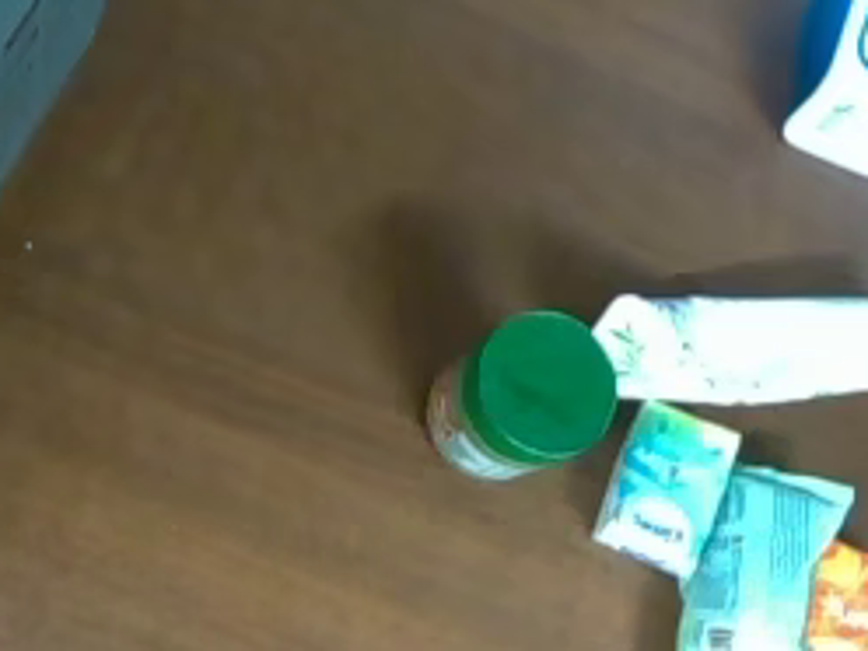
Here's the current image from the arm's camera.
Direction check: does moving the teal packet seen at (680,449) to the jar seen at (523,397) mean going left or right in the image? left
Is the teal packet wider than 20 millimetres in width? yes
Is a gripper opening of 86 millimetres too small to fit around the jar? no
